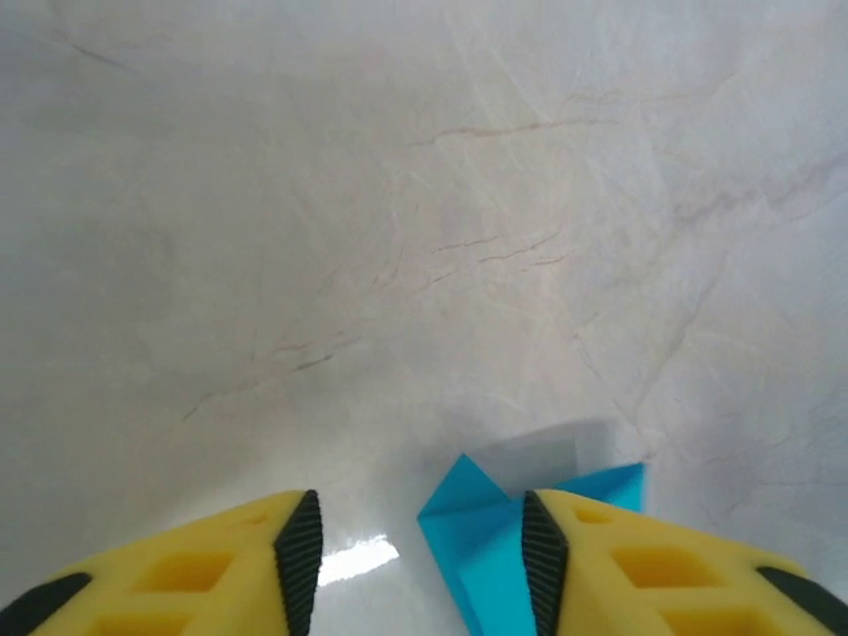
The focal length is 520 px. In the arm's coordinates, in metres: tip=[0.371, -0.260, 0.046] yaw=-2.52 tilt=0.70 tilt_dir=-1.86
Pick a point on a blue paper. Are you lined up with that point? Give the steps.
Blue paper: pixel (469, 520)
Going straight down, the gripper lands at: (347, 471)
Offset right in the picture ≈ 0.033 m
Offset up in the picture ≈ -0.017 m
Picture right, in the arm's axes = (cos(yaw), sin(yaw)) = (cos(-2.52), sin(-2.52)) = (-0.813, -0.582)
Picture up, in the arm's axes = (-sin(yaw), cos(yaw)) = (0.582, -0.813)
Move = offset right * picture right + offset up * picture up = 0.033 * (-0.813, -0.582) + (-0.017) * (0.582, -0.813) = (-0.037, -0.005) m
New position = tip + move = (0.371, -0.260) + (-0.037, -0.005) = (0.334, -0.265) m
Length of the move = sqrt((-0.037)^2 + (-0.005)^2) = 0.037 m
Lined up (within 0.02 m)? 0.037 >= 0.02, so no
